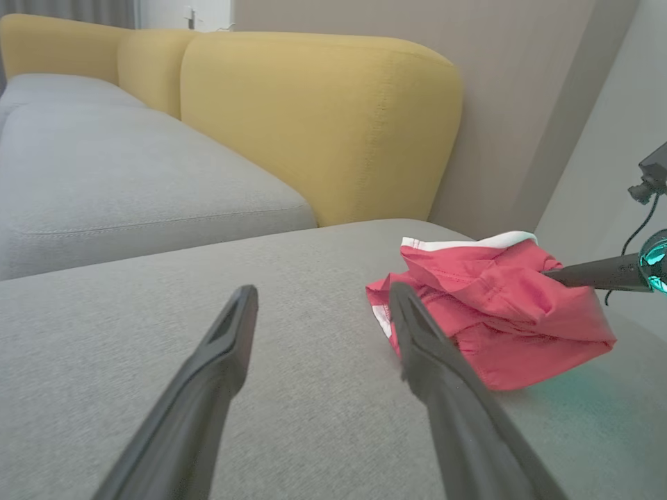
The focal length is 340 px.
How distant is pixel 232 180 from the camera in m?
0.713

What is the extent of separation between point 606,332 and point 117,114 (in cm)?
134.5

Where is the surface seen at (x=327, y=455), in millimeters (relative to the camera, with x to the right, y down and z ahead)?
(-4, 124, 197)

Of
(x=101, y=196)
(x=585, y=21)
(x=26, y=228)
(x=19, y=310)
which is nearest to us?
(x=19, y=310)

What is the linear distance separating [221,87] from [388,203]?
0.745 m

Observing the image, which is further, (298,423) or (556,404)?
(556,404)

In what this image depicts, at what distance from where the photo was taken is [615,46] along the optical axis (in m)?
0.761

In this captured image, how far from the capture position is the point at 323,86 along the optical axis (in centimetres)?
76.4

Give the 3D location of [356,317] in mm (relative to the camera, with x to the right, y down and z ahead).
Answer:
(22, 65, 321)

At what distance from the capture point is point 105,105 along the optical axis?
1211mm

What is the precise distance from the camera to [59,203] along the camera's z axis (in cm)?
49.9

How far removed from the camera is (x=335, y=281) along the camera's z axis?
1.232 feet

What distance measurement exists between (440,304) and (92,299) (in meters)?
0.298

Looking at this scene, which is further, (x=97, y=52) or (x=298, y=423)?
(x=97, y=52)

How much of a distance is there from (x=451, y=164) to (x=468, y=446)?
0.928m

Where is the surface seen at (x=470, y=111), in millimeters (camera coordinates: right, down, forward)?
(332, -336, 844)

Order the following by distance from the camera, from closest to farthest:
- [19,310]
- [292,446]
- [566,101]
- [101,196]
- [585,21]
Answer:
[292,446]
[19,310]
[101,196]
[585,21]
[566,101]

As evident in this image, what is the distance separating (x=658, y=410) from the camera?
0.314 meters

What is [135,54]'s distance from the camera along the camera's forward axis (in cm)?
183.8

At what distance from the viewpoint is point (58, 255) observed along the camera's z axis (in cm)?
45.8

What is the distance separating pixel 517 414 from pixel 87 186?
0.669m

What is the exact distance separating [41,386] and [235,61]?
1091 millimetres
